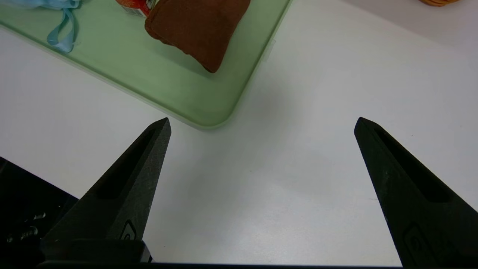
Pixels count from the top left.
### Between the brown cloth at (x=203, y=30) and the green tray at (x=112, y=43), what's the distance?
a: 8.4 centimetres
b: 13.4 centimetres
b

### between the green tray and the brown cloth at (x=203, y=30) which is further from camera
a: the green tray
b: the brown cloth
a

